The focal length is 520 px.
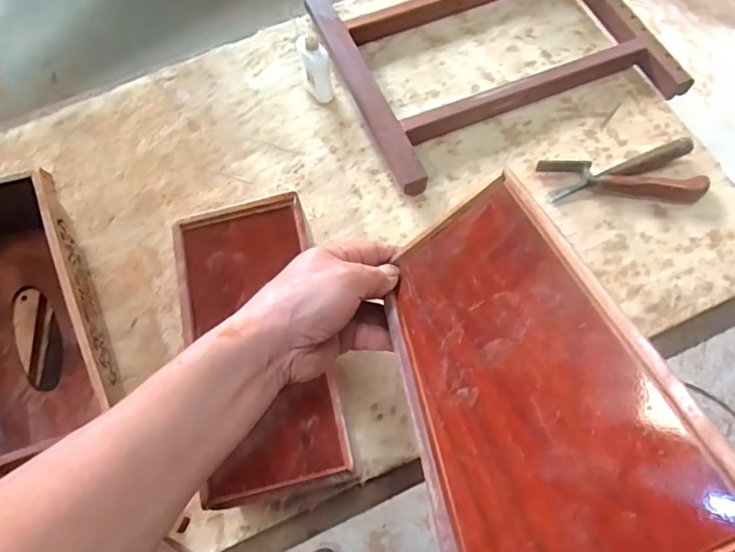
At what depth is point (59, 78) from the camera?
1.57 metres

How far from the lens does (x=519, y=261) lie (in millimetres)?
307

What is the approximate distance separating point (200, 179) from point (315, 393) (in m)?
0.34

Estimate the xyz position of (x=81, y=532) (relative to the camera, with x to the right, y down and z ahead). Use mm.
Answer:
(-141, 126, 254)

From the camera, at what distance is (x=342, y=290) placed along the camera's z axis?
328 millimetres

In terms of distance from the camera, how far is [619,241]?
0.58 metres

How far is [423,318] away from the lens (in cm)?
34.0

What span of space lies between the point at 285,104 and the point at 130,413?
0.48 m

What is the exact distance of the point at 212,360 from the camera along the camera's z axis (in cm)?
30.2

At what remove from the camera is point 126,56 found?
171.4 cm

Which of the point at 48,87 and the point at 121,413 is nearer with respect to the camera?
the point at 121,413

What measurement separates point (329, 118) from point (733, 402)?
1.18 meters

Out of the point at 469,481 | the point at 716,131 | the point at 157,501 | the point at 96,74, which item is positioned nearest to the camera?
the point at 469,481

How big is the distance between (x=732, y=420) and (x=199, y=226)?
1.28 meters

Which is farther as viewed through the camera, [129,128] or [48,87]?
[48,87]

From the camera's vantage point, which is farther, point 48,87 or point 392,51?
point 48,87

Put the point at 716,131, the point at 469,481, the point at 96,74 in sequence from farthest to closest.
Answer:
the point at 96,74 > the point at 716,131 > the point at 469,481

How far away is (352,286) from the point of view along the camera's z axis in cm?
33.5

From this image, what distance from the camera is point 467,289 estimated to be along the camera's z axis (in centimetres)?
32.3

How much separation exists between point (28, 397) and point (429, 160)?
501 millimetres

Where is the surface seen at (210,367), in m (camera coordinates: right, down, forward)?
(-0.092, 0.053, 0.301)

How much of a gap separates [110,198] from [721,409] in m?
1.32

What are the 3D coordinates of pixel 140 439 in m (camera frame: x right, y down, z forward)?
(-0.122, 0.088, 0.278)
